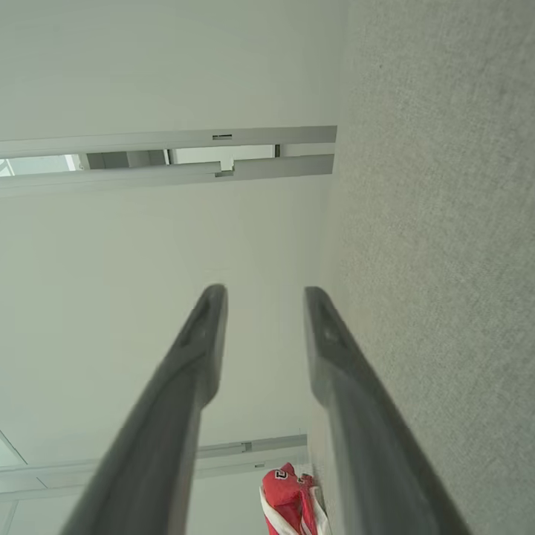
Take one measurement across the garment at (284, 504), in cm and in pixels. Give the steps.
Real span ≈ 8.6 cm
Edge pixels: (264, 511), (315, 496)
Span in the image = √((315 - 264)² + (511 - 496)²) = 53 px
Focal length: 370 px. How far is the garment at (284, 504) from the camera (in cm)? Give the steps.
Depth = focal length × real span / span in the image = 370 × 8.6 / 53 = 60.0 cm
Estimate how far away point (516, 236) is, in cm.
14.9
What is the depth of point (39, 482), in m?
1.282
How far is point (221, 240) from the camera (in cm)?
80.6
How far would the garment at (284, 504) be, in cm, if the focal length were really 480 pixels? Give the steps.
Depth = focal length × real span / span in the image = 480 × 8.6 / 53 = 77.9 cm
